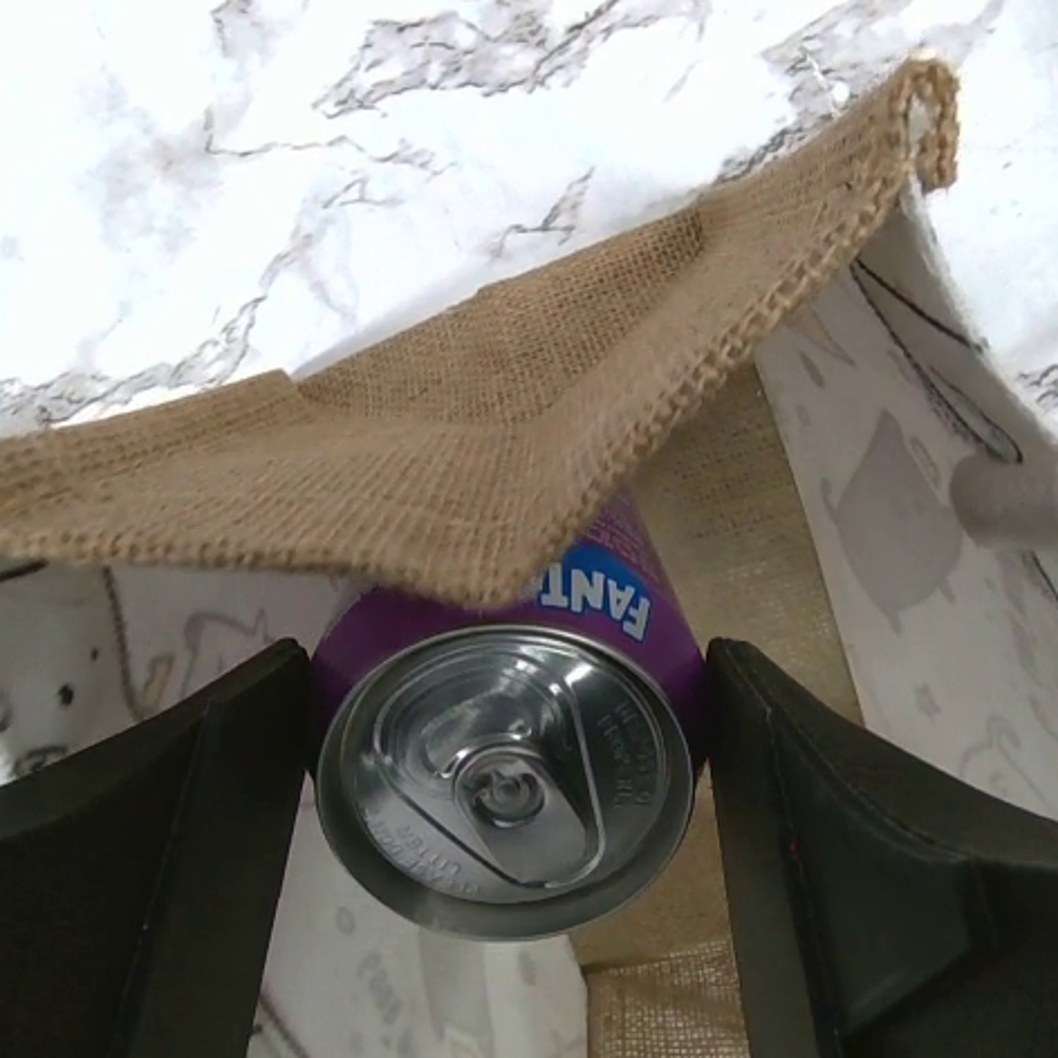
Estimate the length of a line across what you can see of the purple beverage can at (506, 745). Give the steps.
Actual size ≈ 6.0 cm
Edges: (318, 813), (702, 676)
Size in pixels = √((702 - 318)² + (813 - 676)²) = 408 px
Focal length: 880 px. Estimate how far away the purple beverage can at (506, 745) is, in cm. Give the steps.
Distance = focal length × actual size / size in pixels = 880 × 6.0 / 408 = 12.9 cm
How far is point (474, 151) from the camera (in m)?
0.231
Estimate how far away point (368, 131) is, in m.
0.231
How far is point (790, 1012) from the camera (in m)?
0.093
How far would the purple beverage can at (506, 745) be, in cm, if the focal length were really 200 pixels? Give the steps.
Distance = focal length × actual size / size in pixels = 200 × 6.0 / 408 = 2.9 cm
